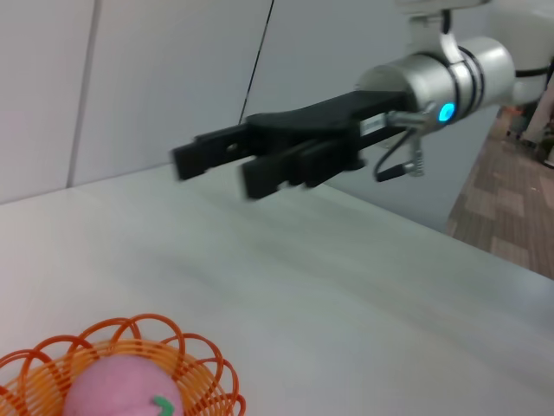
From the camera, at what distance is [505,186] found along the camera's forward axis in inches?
137.04

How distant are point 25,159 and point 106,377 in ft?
1.001

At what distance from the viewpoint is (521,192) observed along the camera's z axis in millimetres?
3445

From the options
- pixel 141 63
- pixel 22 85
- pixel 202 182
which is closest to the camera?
pixel 22 85

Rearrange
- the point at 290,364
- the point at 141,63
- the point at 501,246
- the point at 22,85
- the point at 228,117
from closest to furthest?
the point at 290,364, the point at 22,85, the point at 141,63, the point at 228,117, the point at 501,246

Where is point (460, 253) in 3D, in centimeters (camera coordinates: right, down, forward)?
(26.6, 6.1, 74.5)

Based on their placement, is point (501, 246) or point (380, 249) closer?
point (380, 249)

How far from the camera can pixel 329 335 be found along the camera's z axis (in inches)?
18.07

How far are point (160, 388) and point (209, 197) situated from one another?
40.4cm

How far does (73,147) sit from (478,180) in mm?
3235

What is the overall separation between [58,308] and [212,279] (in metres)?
0.141

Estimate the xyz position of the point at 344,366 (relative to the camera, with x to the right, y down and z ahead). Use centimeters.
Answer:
(5.9, 12.5, 42.5)

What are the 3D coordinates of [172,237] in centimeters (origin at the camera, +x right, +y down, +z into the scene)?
(-10.2, 2.7, 54.3)

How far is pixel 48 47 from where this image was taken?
47.8cm

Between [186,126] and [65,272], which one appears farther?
[186,126]

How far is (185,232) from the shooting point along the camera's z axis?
56.0cm

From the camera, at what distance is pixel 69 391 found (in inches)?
11.07

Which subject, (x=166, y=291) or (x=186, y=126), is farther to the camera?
(x=186, y=126)

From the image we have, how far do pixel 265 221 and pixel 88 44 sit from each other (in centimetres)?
27.7

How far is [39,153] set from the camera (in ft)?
1.703

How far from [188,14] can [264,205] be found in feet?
0.833

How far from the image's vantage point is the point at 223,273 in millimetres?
504

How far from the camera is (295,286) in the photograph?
0.521m
